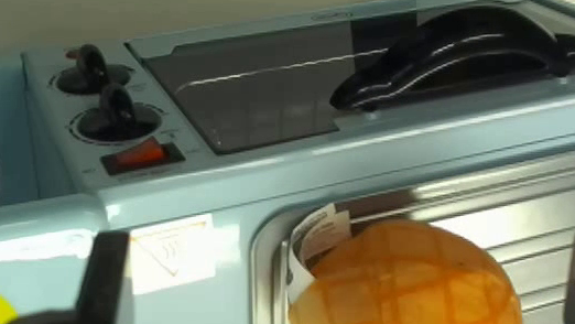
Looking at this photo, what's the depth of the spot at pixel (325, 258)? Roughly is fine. About 13 inches.
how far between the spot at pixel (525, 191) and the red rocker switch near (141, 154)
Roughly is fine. About 7 inches.
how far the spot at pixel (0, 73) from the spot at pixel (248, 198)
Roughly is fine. About 8 inches.
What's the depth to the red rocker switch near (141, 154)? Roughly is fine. About 13 inches.
